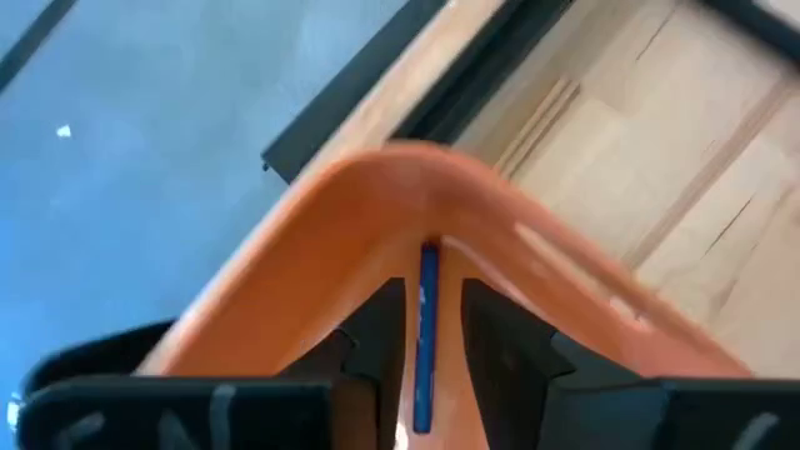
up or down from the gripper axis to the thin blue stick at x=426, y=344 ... down
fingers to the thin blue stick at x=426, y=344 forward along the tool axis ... 1.9 inches
